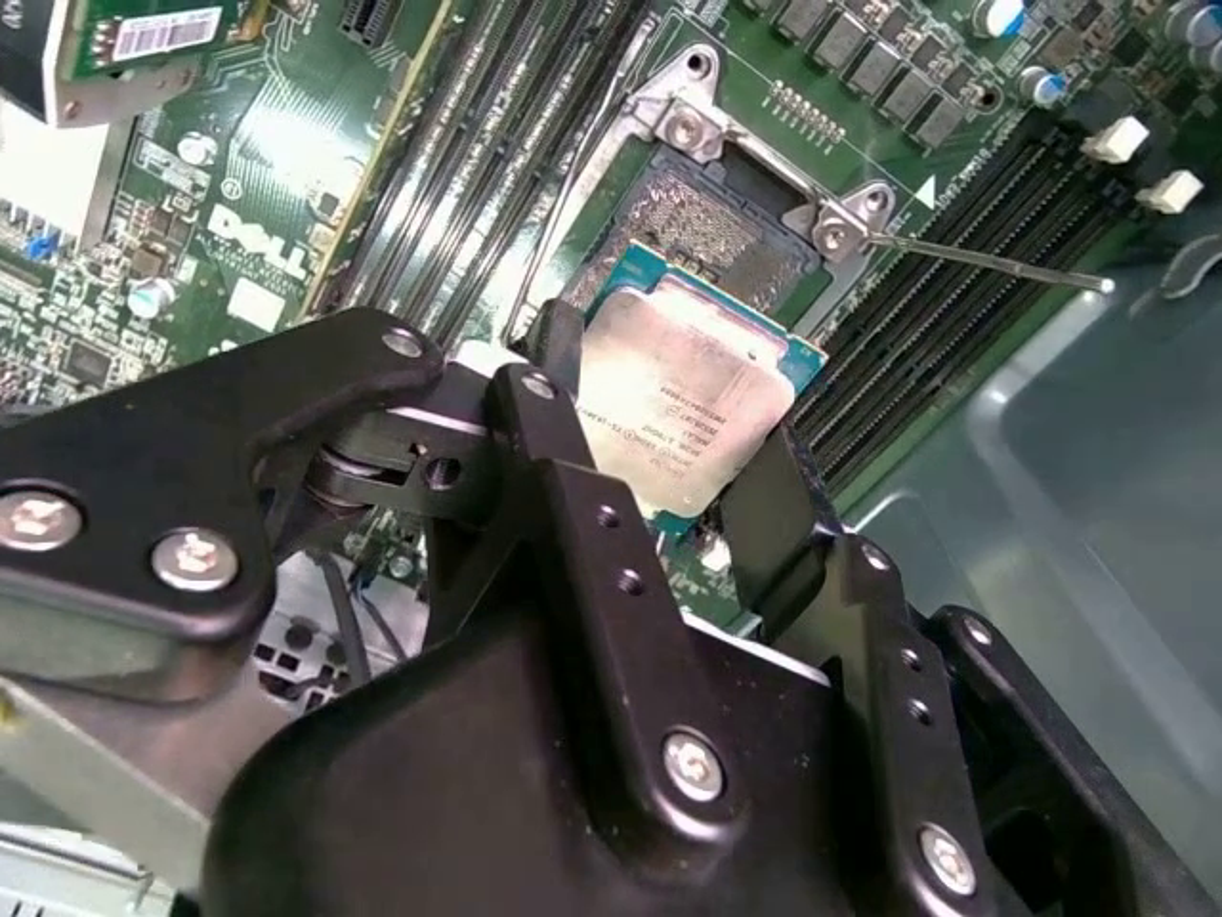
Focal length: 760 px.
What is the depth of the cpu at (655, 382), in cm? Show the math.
Real size ≈ 4.4 cm
Opposite edges: (581, 337), (759, 445)
Size in the image = sqrt((759 - 581)^2 + (445 - 337)^2) = 208 px
Distance from the camera = focal length * real size / size in the image = 760 * 4.4 / 208 = 16.1 cm
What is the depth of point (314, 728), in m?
0.060
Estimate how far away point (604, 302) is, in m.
0.140
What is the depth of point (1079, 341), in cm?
20.3
